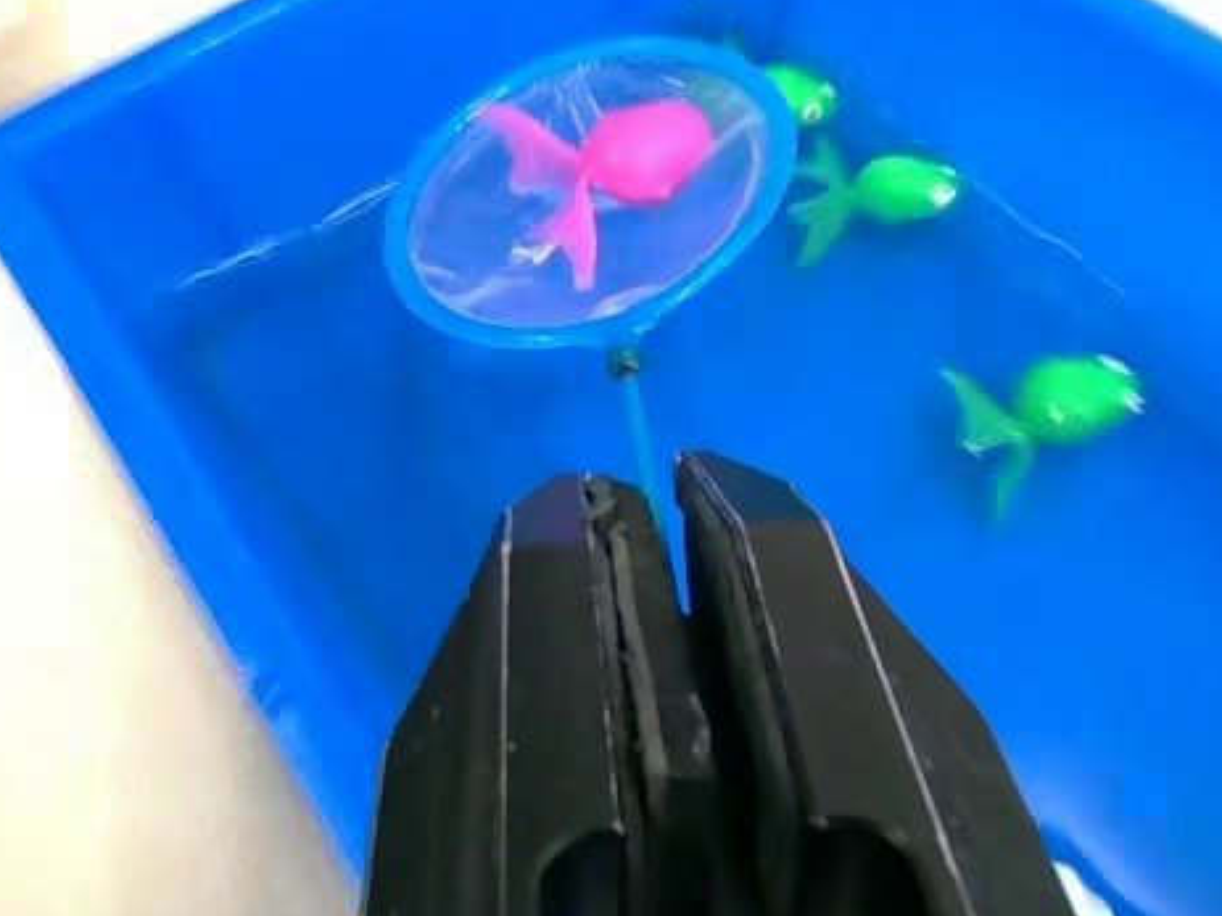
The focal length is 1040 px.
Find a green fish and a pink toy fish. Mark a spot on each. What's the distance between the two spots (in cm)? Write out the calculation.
Green fish: pixel (1078, 397), depth: about 19.5 cm
Pink toy fish: pixel (642, 151), depth: about 18.9 cm
Difference across the image: about 9.4 cm
Depth difference = 19.5 - 18.9 = 0.6 cm
Distance = sqrt(difference across the image^2 + depth difference^2) = sqrt(9.4^2 + 0.6^2) = 9.4 cm
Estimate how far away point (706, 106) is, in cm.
18.2
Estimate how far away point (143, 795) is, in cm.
19.9
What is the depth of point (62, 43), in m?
0.34
